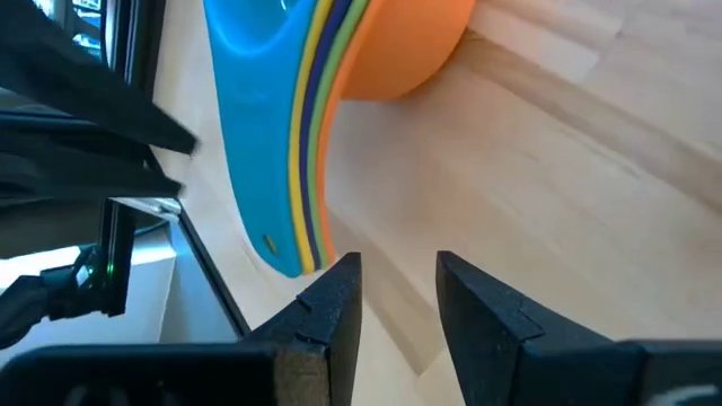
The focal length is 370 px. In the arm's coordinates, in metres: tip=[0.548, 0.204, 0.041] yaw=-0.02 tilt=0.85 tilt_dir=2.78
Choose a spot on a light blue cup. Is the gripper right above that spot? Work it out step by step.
Light blue cup: at (254, 89)
Going straight down, the gripper lands at: (471, 248)
Gap right in the picture ~ -0.030 m
Gap up in the picture ~ 0.051 m
Picture right, in the arm's axes = (cos(yaw), sin(yaw)) = (cos(-0.02), sin(-0.02)) = (1.000, -0.020)
Picture up, in the arm's axes = (-sin(yaw), cos(yaw)) = (0.020, 1.000)
Move = gap right * picture right + gap up * picture up = -0.030 * (1.000, -0.020) + 0.051 * (0.020, 1.000) = (-0.029, 0.052) m
Target = tip + move = (0.548, 0.204) + (-0.029, 0.052) = (0.519, 0.256) m
Distance to move = sqrt((-0.029)**2 + 0.052**2) = 0.060 m
Lined up (within 0.02 m)? 0.060 >= 0.02, so no
